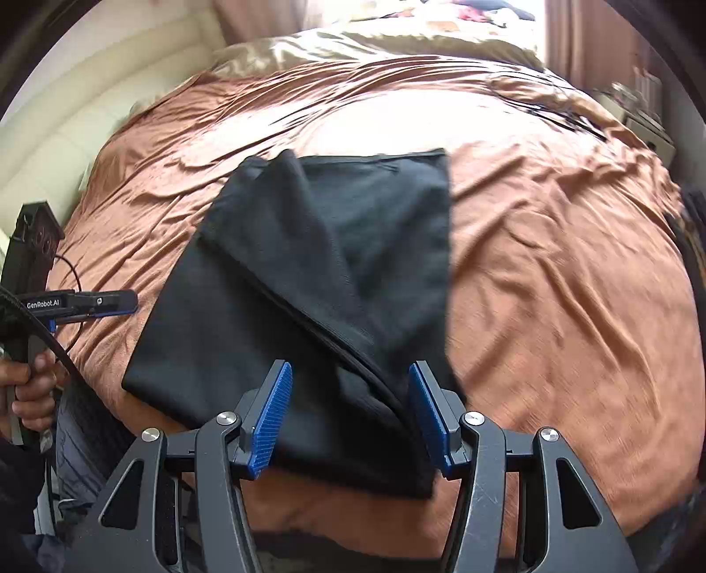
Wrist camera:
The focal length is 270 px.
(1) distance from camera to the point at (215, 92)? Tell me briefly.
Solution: The distance between the lens and the point at (215, 92) is 71.9 cm.
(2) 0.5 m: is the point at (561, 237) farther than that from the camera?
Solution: no
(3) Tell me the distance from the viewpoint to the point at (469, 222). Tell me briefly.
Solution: The estimated depth of the point at (469, 222) from the camera is 24.8 cm.
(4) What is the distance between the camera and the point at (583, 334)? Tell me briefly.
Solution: The estimated depth of the point at (583, 334) from the camera is 16.5 cm.
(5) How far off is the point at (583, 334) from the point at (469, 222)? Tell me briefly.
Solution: The Euclidean distance from the point at (469, 222) to the point at (583, 334) measures 15.3 cm.
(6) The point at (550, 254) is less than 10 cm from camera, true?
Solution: no
